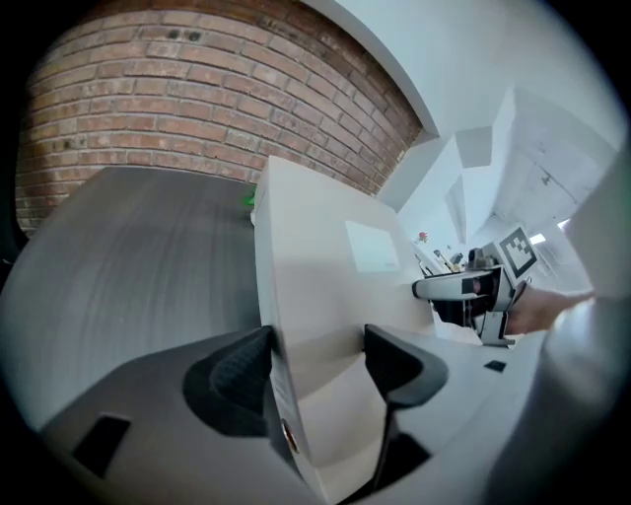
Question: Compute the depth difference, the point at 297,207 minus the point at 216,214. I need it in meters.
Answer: -0.211 metres

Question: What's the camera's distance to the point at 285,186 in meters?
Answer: 0.108 metres

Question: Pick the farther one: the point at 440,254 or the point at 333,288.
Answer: the point at 440,254

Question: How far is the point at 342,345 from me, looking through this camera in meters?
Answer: 0.087 metres

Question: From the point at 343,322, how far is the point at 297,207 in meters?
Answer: 0.087 metres

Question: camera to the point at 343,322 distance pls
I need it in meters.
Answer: 0.094 metres

